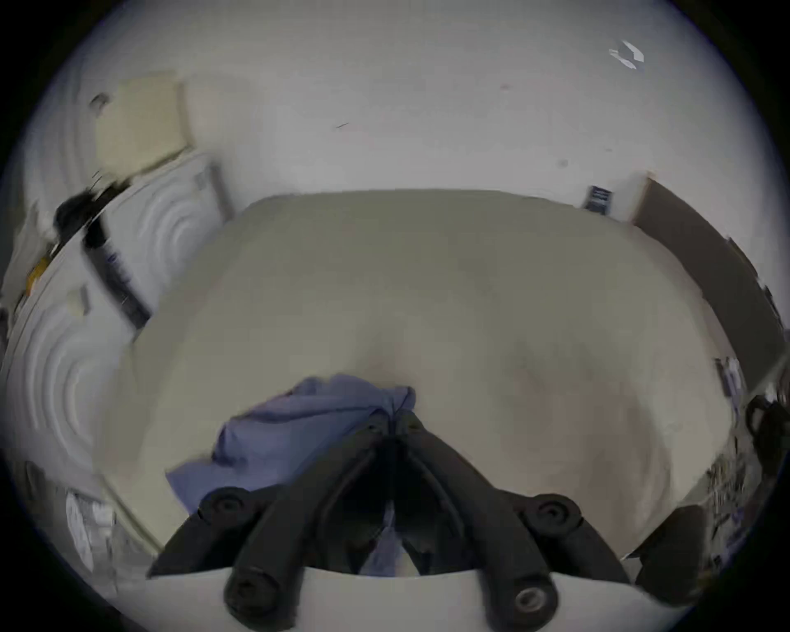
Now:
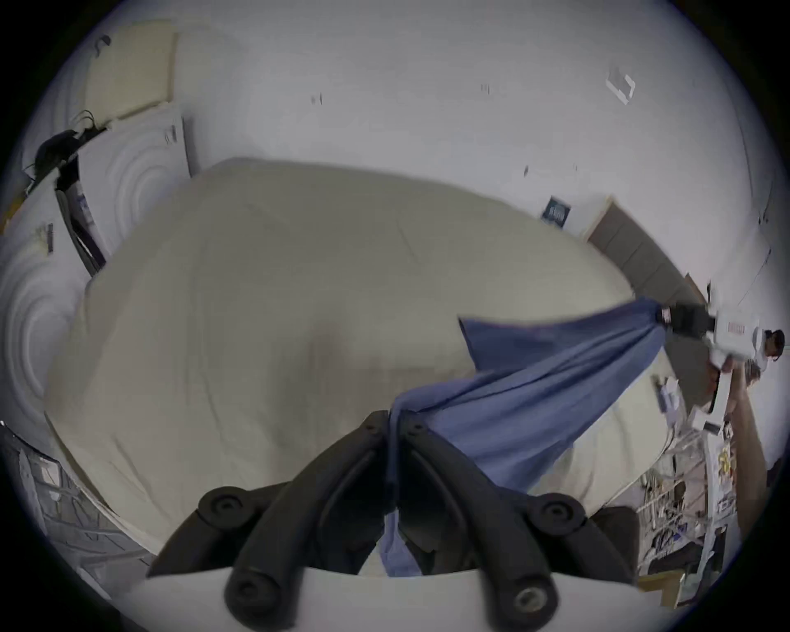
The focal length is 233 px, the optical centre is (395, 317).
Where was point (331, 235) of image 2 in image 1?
[383, 266]
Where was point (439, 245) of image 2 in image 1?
[495, 260]
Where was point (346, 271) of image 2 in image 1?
[406, 305]
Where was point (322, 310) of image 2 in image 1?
[388, 351]
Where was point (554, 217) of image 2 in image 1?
[596, 206]
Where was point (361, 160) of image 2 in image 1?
[396, 180]
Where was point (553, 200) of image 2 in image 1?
[592, 188]
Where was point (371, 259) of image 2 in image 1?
[430, 287]
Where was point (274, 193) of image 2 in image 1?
[315, 228]
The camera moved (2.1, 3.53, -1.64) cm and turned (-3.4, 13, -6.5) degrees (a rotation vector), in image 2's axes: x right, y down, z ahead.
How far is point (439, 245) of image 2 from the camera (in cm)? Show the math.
Same point in image 1: (495, 260)
Lens distortion: too large to triangulate
Depth by eye ≈ 53.4 cm
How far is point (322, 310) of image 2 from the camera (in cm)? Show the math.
Same point in image 1: (388, 351)
Lens distortion: small
With the camera's turn undone = (388, 351) rotated by (3.4, -13, 6.5) degrees = (331, 334)
Shift in y = 334 − 310 = 24 px
Pixels from centre = 334 − 317 = 17 px
Depth = (focal length × move down − pixels from centre × move ahead) ÷ shift = (233 × 3.53 − 17 × (-1.64)) ÷ 24 = (822.49 − (-27.88)) ÷ 24 = 850.37 ÷ 24 = 35.4 cm
